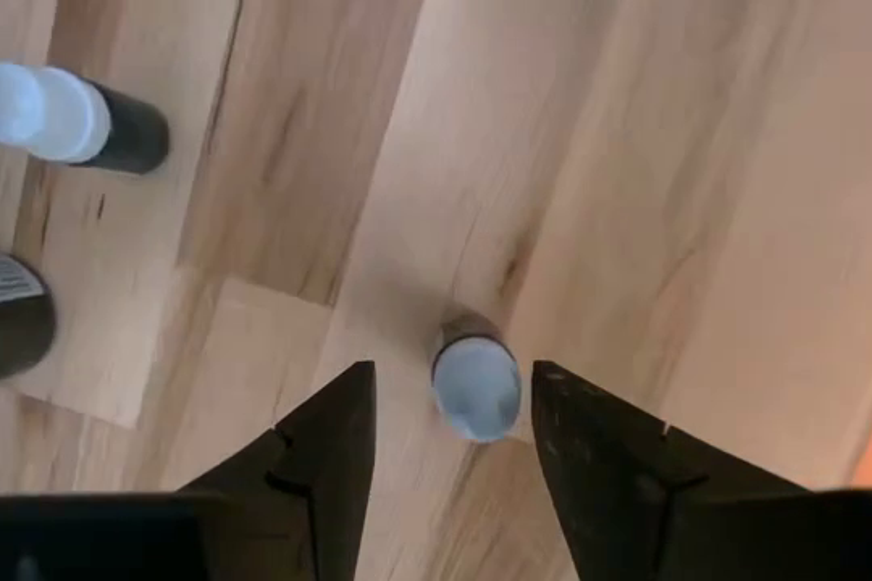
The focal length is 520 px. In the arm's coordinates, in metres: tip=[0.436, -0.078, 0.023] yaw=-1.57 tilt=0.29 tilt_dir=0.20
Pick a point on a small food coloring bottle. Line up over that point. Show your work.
Small food coloring bottle: pixel (473, 384)
Going straight down, the gripper lands at: (456, 380)
Gap right in the picture ~ 0.003 m
Gap up in the picture ~ 0.001 m
Picture right, in the arm's axes = (cos(yaw), sin(yaw)) = (cos(-1.57), sin(-1.57)) = (0.001, -1.000)
Picture up, in the arm's axes = (-sin(yaw), cos(yaw)) = (1.000, 0.001)
Move = gap right * picture right + gap up * picture up = 0.003 * (0.001, -1.000) + 0.001 * (1.000, 0.001) = (0.001, -0.003) m
Goal = tip + move = (0.436, -0.078) + (0.001, -0.003) = (0.437, -0.081) m
Length of the move = sqrt(0.001**2 + (-0.003)**2) = 0.003 m
Lined up before moving (within 0.02 m)? 0.003 < 0.02, so yes
